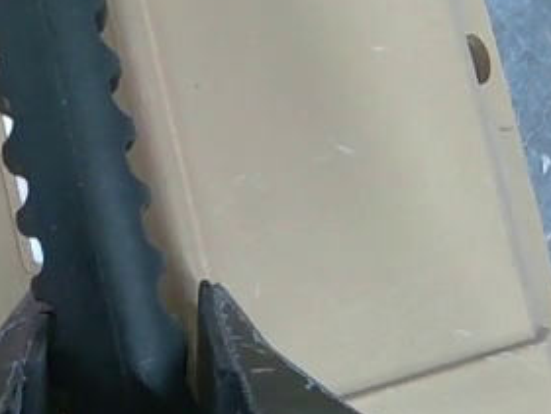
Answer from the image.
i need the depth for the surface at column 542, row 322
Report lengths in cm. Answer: Depth: 18.8 cm.
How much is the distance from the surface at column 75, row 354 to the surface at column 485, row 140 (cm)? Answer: Just about 11.0 cm.
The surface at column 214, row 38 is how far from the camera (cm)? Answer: Looks like 16.6 cm.
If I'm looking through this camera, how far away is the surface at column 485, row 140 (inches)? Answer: Maybe 7.4 in.
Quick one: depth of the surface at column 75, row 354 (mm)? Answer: I'd say 124 mm.
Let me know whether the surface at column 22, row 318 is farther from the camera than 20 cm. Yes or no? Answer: no
